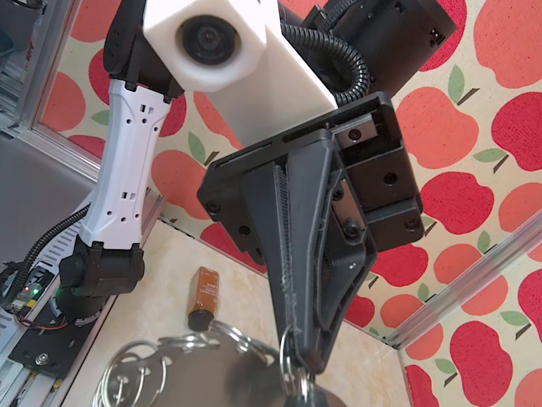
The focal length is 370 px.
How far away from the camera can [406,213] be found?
6.86 inches

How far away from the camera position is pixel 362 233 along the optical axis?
0.172m

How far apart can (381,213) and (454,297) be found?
2.920 feet

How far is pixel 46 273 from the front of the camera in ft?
1.891

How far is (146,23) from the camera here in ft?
0.405

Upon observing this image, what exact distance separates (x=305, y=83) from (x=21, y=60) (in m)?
0.915

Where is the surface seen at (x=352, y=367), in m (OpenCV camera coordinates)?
(0.193, 0.352, 0.835)

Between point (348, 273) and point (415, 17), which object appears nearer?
point (348, 273)

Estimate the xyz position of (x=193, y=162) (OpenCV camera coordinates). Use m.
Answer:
(-0.159, -0.083, 0.808)

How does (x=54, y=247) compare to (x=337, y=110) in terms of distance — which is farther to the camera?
(x=54, y=247)

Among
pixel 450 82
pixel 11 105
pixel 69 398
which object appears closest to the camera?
pixel 69 398

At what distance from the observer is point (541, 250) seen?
80.1 cm

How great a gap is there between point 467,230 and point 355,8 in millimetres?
785

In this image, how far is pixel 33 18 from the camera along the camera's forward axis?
851mm

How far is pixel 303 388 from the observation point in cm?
11.6

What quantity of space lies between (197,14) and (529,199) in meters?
0.922

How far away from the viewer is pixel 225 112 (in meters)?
0.174

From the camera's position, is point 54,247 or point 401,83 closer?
point 401,83

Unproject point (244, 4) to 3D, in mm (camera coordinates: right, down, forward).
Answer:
(-8, -61, 122)

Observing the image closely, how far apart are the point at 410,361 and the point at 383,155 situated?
97.2 cm

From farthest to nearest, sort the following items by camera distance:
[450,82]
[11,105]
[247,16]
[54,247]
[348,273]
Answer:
[11,105]
[450,82]
[54,247]
[348,273]
[247,16]

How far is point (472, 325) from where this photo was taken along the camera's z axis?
86.6cm

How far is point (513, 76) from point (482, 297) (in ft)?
1.641
